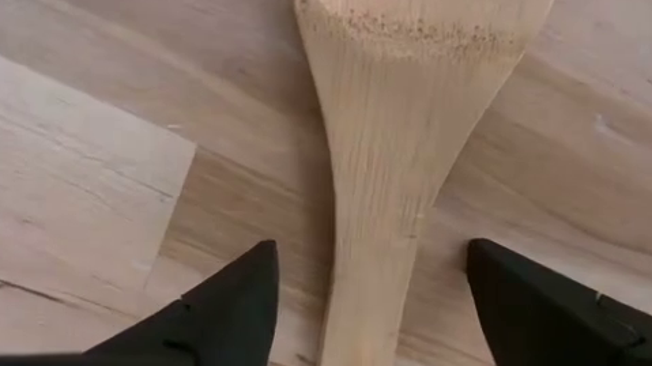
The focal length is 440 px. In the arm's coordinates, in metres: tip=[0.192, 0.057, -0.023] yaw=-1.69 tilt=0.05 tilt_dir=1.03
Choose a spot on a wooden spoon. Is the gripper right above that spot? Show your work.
Wooden spoon: pixel (424, 4)
Where the gripper would land: (384, 254)
Gap right in the image ≈ 0.005 m
Gap up in the image ≈ 0.057 m
Image right, in the arm's axes = (cos(yaw), sin(yaw)) = (cos(-1.69), sin(-1.69)) = (-0.119, -0.993)
Image up, in the arm's axes = (-sin(yaw), cos(yaw)) = (0.993, -0.119)
Move = gap right * image right + gap up * image up = 0.005 * (-0.119, -0.993) + 0.057 * (0.993, -0.119) = (0.056, -0.012) m
Goal = tip + move = (0.192, 0.057) + (0.056, -0.012) = (0.248, 0.045) m
Length of the move = sqrt(0.056^2 + (-0.012)^2) = 0.057 m
Lined up (within 0.02 m)? 0.057 >= 0.02, so no
